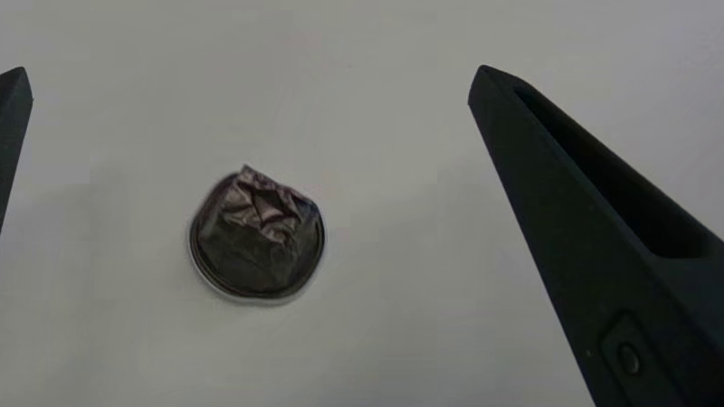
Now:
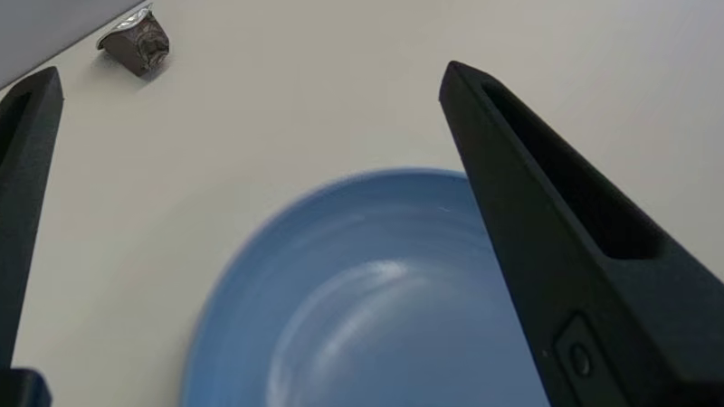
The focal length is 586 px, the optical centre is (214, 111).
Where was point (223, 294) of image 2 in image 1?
out of view
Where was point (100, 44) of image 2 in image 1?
out of view
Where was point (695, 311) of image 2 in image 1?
on the gripper
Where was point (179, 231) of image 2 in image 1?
out of view
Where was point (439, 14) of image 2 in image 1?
out of view
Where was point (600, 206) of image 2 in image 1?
on the gripper
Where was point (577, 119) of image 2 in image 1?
out of view
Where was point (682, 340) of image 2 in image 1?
on the gripper
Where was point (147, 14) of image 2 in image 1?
out of view
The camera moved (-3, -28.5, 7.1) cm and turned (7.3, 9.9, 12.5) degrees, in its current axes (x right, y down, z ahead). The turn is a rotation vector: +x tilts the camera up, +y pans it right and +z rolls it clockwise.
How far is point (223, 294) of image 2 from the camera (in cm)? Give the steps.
Same point in image 1: out of view, so can't triangulate
Depth by eye ≈ 22.2 cm
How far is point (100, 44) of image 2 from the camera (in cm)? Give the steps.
Same point in image 1: out of view, so can't triangulate
Depth by eye ≈ 30.5 cm
